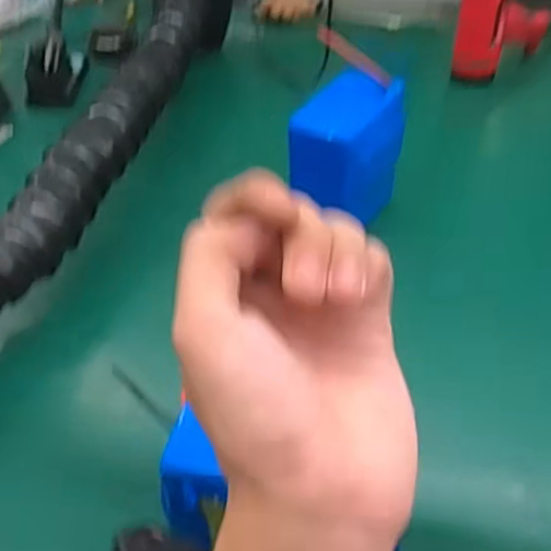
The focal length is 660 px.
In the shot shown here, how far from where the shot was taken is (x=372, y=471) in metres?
0.209

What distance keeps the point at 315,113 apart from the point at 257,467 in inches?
21.32

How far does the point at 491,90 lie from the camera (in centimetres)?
109.6

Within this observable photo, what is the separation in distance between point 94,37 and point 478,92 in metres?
0.662

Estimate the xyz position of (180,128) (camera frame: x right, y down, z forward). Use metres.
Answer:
(-0.155, -0.241, 1.105)

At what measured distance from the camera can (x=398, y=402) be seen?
0.235 meters

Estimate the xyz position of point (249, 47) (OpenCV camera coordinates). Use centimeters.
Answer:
(-4.4, -40.1, 118.9)

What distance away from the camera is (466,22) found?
40.58 inches

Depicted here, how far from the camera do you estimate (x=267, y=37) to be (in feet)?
4.042

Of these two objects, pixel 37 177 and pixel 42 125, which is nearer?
pixel 37 177

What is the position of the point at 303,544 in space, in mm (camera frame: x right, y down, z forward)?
(9, 82, 196)

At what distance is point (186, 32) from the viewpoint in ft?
3.277

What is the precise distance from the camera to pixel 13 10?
50.13 inches

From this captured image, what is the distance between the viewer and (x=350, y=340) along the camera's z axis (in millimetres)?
247

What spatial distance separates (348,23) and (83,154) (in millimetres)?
726

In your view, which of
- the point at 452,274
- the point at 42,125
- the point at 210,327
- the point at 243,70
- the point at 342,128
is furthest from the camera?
the point at 243,70

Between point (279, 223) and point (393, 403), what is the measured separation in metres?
0.077

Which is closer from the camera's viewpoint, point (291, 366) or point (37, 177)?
point (291, 366)

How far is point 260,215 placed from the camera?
8.92 inches

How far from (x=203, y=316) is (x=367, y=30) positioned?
45.67 inches

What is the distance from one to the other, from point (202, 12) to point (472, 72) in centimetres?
44.1

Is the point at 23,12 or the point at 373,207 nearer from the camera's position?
the point at 373,207

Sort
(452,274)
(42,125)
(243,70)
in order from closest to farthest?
(452,274) < (42,125) < (243,70)
